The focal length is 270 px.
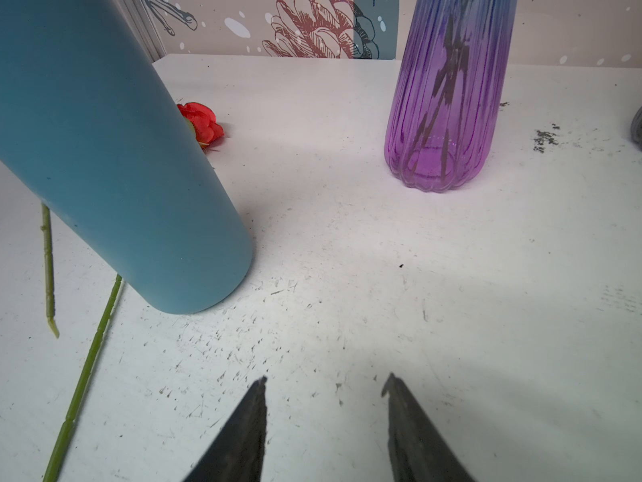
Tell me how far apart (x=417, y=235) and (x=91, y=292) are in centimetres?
31.2

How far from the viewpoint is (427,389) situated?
0.176 meters

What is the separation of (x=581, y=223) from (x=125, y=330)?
40.9cm

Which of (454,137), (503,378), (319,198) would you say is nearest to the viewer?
(503,378)

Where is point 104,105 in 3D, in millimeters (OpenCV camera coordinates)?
(-99, -59, 126)

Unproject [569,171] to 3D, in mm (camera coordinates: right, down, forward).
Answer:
(266, -70, 279)

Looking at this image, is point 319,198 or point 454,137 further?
point 319,198

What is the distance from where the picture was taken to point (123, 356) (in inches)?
8.57

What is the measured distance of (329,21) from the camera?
0.533 metres

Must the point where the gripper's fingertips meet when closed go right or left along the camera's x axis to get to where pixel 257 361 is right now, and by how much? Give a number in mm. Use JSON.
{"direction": "left", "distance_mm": 48}

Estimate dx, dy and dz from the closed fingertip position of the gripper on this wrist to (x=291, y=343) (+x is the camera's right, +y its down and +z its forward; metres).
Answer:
(-0.024, 0.023, 0.111)

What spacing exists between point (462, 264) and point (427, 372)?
0.094 metres

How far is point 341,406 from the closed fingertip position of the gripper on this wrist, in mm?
98

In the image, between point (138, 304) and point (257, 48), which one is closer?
point (138, 304)

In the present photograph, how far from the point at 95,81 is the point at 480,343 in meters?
0.260

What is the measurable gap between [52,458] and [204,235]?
0.162m

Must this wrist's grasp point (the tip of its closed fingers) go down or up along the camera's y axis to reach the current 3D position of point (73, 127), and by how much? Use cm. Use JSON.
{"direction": "up", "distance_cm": 9.7}

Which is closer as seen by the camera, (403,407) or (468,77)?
(403,407)

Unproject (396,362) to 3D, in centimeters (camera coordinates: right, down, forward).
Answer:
(5.3, 7.9, 18.8)

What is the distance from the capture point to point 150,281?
0.633 feet

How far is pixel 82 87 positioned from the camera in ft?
0.387

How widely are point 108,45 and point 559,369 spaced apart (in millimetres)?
302

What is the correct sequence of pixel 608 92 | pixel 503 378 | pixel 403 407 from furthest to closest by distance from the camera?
pixel 608 92 → pixel 503 378 → pixel 403 407

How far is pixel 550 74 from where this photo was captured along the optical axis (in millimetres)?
410

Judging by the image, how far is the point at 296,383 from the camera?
7.44 inches

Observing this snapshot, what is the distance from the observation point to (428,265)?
0.232 meters

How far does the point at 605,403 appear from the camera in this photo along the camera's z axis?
6.26 inches
